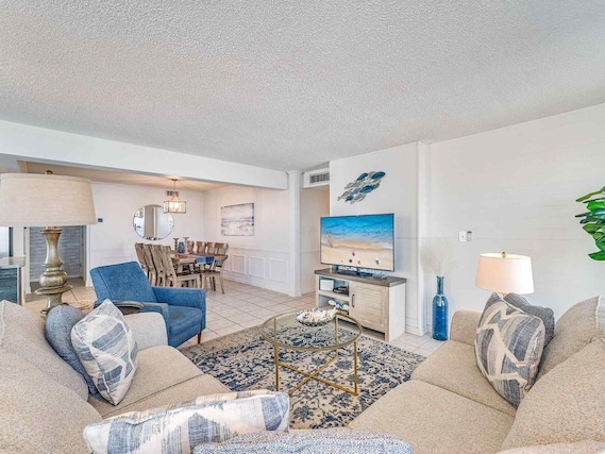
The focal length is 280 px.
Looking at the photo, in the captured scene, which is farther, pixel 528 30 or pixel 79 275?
pixel 79 275

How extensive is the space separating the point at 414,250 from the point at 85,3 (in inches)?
138

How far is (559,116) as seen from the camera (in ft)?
8.32

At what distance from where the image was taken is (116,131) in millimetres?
3147

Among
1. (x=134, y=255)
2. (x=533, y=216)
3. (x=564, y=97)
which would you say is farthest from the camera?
(x=134, y=255)

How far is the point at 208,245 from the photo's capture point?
21.6 feet

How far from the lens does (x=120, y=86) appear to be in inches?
84.9

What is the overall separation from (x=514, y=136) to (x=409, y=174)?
1.12 metres

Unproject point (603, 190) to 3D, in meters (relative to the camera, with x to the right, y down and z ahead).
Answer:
(2.26, -0.27, 1.95)

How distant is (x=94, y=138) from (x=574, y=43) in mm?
4443

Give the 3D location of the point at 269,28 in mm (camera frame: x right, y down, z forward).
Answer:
(-172, -1071, 1501)

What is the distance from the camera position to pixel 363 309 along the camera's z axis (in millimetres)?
3475

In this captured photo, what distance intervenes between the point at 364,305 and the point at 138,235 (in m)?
5.85

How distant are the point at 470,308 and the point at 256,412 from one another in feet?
10.7

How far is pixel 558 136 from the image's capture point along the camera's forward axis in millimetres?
2553

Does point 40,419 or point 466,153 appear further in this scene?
point 466,153

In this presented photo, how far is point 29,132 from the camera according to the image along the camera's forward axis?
3.03 meters

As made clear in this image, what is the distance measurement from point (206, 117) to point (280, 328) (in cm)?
211

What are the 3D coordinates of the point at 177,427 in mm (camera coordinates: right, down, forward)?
(-303, 491, 693)

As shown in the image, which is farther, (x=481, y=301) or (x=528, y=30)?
(x=481, y=301)

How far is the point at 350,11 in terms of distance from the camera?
1365mm

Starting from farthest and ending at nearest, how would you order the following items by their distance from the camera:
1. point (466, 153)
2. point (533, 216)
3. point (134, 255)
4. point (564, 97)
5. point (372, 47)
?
1. point (134, 255)
2. point (466, 153)
3. point (533, 216)
4. point (564, 97)
5. point (372, 47)

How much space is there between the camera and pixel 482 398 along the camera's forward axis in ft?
4.39
